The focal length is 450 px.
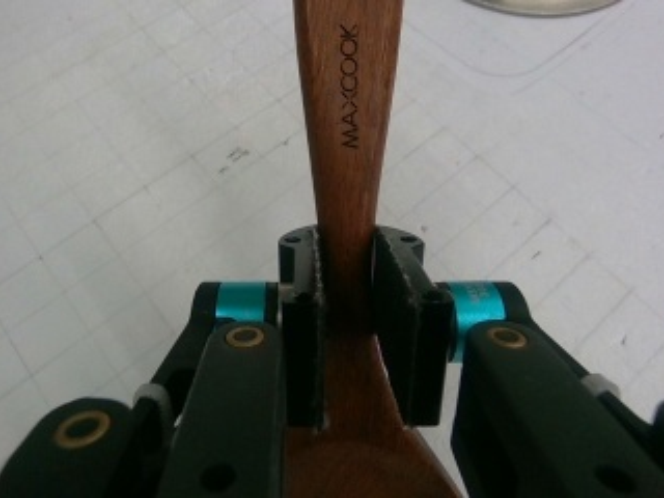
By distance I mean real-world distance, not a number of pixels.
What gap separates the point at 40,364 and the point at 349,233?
5.17 inches

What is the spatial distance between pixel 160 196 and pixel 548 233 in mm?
158

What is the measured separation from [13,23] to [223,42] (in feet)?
0.350

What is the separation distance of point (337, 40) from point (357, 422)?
7.3cm

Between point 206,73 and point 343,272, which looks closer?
point 343,272

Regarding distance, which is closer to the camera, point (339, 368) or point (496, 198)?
point (339, 368)

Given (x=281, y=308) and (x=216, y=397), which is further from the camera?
(x=281, y=308)

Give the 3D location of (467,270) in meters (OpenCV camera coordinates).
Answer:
(0.052, 0.008, 0.178)

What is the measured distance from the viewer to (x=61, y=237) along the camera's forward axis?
0.565ft

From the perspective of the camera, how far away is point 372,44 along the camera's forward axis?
0.080m

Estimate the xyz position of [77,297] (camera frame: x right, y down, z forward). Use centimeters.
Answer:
(-9.6, 1.8, 16.4)

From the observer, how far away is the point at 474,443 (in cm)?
7.0

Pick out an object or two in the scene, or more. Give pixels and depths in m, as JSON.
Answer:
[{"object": "wooden spoon", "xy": [349, 125], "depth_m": 0.083}]

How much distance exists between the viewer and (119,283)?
16.7 cm

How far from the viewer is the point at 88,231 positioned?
0.174m

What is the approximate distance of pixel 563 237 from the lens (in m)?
0.187

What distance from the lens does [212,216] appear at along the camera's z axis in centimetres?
18.0

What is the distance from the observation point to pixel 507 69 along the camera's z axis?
0.219 meters
